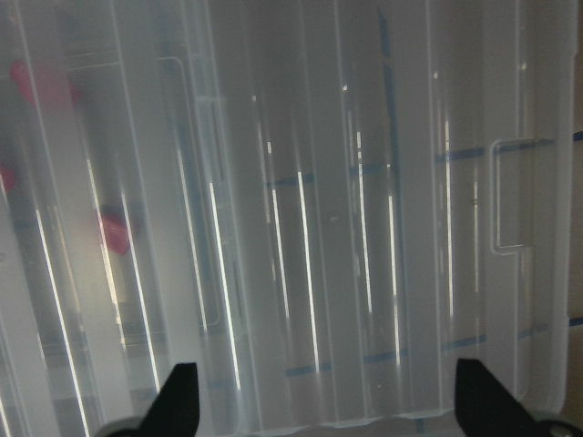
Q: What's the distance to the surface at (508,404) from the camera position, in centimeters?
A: 11.8 cm
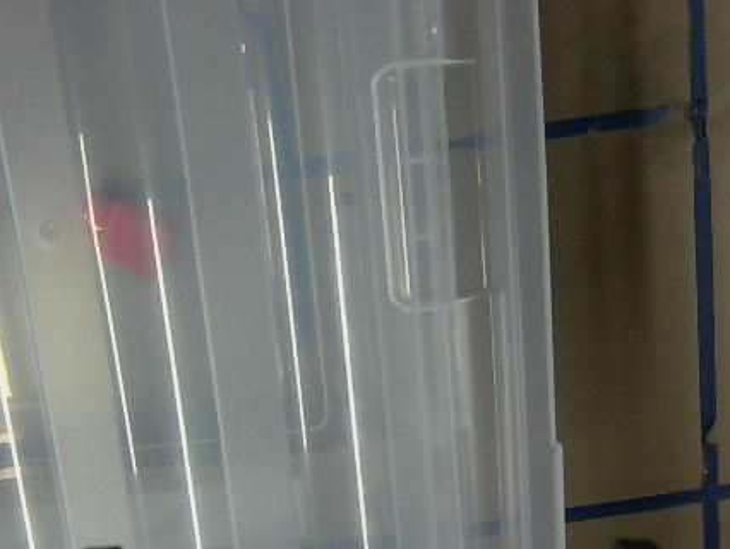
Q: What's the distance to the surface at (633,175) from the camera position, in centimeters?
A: 46.8 cm
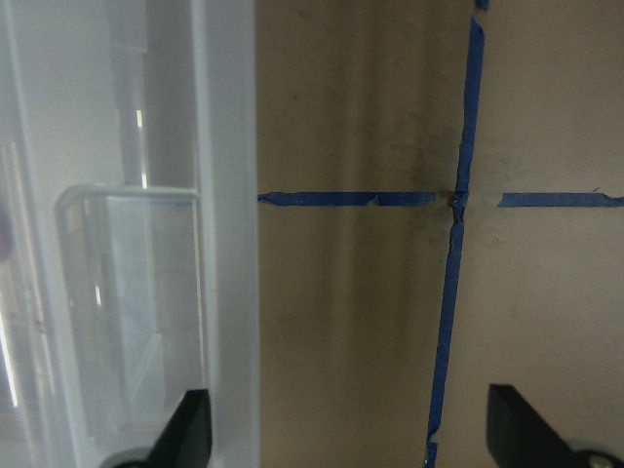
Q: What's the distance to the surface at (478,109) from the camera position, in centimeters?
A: 29.5 cm
